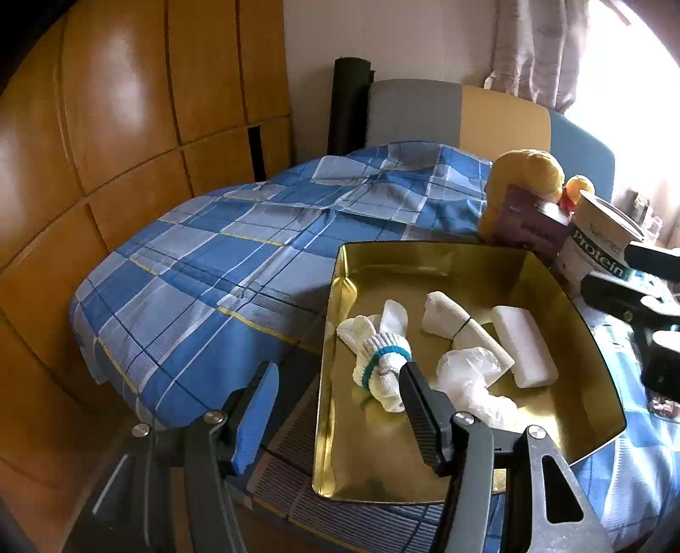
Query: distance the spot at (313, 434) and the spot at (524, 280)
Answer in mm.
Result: about 338 mm
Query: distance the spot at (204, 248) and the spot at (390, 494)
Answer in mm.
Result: about 469 mm
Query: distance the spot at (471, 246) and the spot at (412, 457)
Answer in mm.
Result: about 260 mm
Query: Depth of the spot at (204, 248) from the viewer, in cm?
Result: about 43.6 cm
